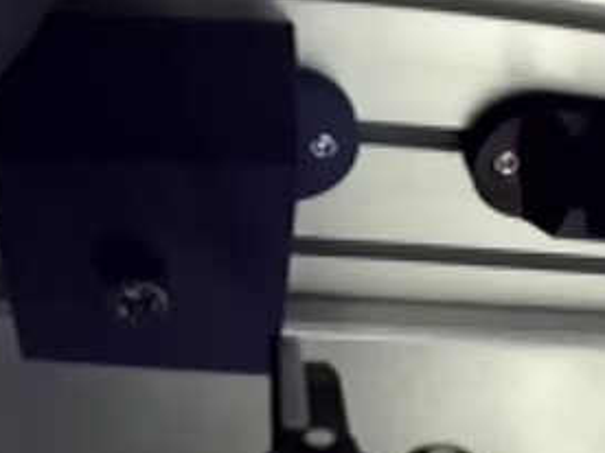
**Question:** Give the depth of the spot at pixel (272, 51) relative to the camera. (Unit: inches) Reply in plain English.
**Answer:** The spot at pixel (272, 51) has a depth from the camera of 9.0 inches.

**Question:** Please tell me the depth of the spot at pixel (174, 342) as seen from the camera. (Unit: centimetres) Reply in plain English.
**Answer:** The range from the camera to the spot at pixel (174, 342) is 22.5 centimetres.

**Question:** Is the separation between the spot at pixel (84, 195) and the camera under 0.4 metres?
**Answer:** yes

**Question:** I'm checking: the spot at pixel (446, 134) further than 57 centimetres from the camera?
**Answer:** no

